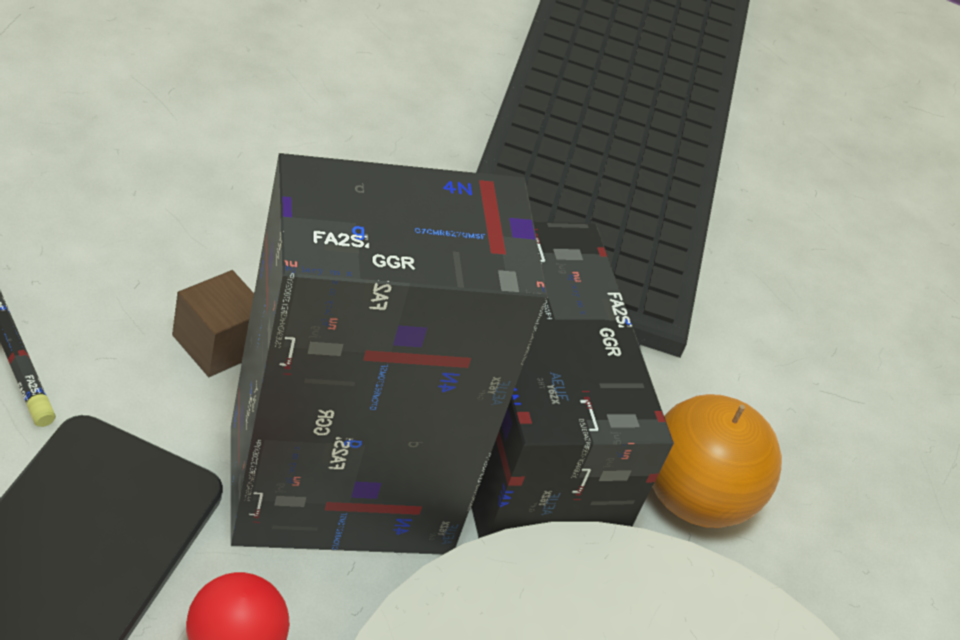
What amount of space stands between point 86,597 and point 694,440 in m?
0.265

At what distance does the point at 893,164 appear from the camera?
0.949 meters

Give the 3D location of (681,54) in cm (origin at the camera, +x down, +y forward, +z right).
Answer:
(-16.3, 94.9, 12.4)

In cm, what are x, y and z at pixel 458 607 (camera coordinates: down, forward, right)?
(11.8, 63.4, -0.9)

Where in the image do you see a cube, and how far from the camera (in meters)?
(214, 321), 0.692 meters

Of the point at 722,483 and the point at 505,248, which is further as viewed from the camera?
the point at 722,483

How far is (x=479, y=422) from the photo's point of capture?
1.985 ft

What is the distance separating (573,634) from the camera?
0.649 meters

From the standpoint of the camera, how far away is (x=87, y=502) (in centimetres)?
63.7

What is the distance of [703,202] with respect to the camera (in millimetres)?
858

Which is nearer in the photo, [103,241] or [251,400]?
[251,400]

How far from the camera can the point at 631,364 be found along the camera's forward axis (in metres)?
0.667

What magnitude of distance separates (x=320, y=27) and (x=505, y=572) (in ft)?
1.305

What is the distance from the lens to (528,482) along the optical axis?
64.2cm

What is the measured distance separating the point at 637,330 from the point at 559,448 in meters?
0.165

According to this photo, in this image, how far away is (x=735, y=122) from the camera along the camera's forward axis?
0.942m

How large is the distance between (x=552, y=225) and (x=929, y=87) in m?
0.414

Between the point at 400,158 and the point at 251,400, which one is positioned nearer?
the point at 251,400
